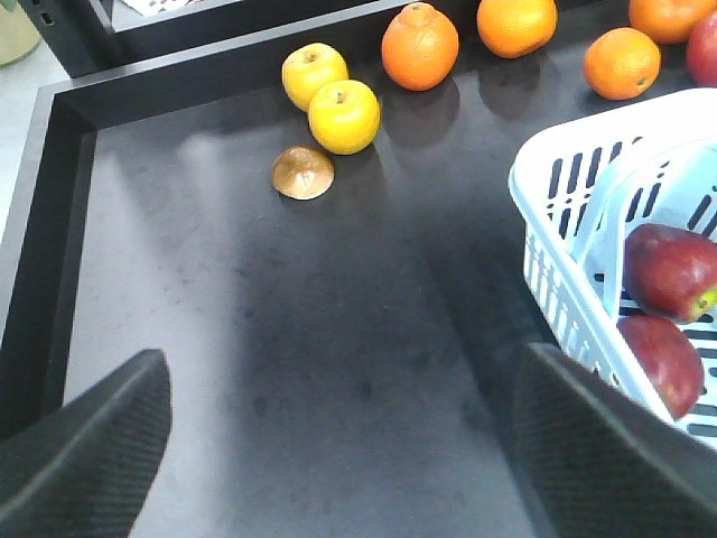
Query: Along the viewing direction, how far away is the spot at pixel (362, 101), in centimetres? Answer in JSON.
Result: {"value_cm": 60.7}
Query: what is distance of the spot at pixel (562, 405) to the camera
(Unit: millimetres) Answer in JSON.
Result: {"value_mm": 101}
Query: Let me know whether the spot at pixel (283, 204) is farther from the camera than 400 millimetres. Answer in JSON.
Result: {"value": true}
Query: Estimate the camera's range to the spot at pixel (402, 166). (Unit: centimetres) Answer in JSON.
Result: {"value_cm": 62.5}
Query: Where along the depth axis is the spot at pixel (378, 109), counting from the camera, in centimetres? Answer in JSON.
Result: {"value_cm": 62.5}
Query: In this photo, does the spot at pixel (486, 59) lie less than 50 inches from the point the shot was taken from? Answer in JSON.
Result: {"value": true}
